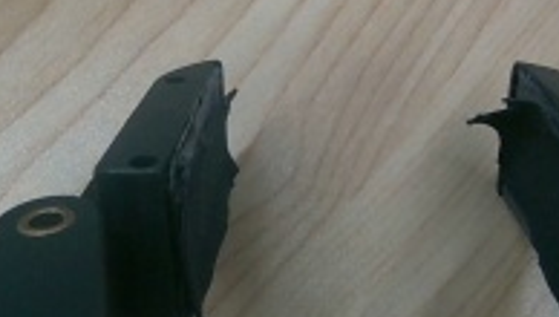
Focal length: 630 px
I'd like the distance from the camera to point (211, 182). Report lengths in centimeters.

8.7 cm

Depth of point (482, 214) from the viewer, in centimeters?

10.4 cm

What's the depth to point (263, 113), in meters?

0.114 m

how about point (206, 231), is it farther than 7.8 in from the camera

no

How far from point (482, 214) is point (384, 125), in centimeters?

2.3 cm

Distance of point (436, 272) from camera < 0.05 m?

no

